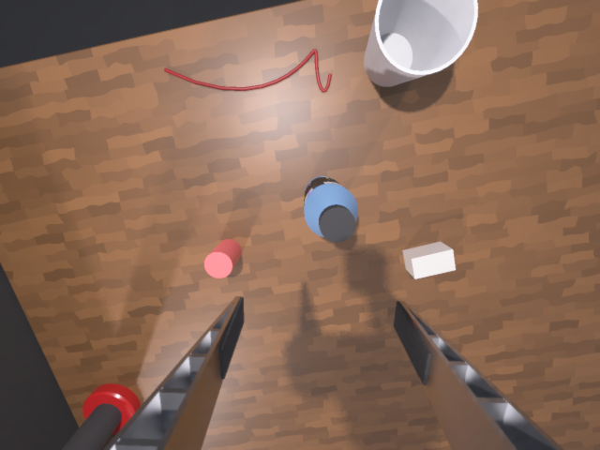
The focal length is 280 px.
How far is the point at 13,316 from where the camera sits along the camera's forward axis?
44.0 centimetres

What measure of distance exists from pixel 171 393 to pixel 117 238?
416 millimetres

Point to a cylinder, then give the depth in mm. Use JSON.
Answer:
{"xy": [222, 259], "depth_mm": 365}

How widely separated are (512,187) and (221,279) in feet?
1.460

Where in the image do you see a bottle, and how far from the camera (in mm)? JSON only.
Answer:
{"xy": [334, 216], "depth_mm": 229}

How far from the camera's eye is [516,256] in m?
0.420

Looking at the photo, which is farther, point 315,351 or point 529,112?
point 315,351

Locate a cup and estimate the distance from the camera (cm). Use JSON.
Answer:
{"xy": [417, 37], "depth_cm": 33.1}

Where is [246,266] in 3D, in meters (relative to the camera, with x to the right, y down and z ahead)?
(-0.083, 0.064, 0.428)

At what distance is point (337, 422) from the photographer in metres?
0.499

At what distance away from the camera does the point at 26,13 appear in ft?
3.513

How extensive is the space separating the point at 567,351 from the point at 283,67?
624 mm

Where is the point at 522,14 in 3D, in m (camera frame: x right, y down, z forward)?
(0.273, -0.258, 0.343)

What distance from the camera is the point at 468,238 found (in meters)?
0.414

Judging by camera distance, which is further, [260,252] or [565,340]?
[565,340]

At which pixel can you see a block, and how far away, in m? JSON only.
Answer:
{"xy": [428, 260], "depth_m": 0.385}

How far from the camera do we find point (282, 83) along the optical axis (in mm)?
365

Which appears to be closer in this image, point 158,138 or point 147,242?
point 158,138

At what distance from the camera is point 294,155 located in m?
0.387

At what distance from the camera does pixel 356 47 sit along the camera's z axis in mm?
354

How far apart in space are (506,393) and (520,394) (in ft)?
0.080
